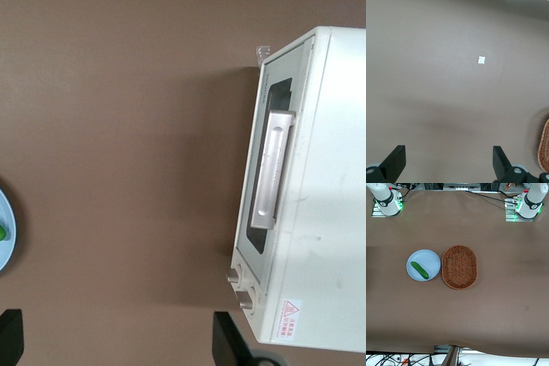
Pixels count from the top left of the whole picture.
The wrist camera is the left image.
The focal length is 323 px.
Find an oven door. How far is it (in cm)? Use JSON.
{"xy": [265, 175], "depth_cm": 35.8}
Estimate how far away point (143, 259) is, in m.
0.587
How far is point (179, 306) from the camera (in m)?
0.607
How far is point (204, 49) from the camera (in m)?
0.506
